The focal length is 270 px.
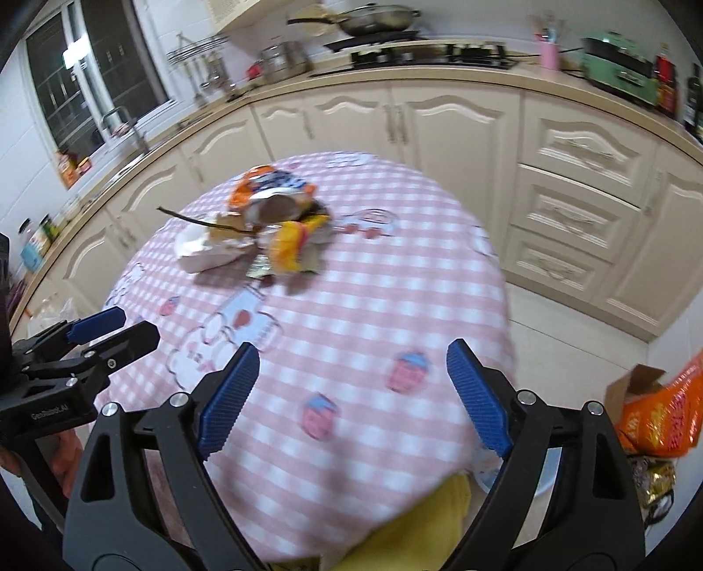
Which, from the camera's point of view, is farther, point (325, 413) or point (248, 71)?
point (248, 71)

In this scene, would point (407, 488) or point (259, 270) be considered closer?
point (407, 488)

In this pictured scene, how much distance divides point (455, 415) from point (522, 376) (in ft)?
2.69

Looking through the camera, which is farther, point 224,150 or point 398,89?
point 224,150

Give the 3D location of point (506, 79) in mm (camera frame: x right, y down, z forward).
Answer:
(376, -470, 463)

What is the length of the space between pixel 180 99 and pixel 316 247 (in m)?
1.79

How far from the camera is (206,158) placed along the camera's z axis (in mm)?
1060

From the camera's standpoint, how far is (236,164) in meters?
1.20

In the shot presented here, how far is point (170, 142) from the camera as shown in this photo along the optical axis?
35.02 inches

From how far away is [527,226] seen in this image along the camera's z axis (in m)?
0.74

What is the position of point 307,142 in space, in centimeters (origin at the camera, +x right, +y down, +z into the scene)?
(-20.3, -56.8, 110.3)

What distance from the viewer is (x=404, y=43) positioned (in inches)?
25.01

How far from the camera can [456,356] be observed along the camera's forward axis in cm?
10.5

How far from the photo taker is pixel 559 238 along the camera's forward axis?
2.205 ft

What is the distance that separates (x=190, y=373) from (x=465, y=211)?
314 millimetres

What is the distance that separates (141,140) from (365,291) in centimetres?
162.5

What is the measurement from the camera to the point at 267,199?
0.23 meters
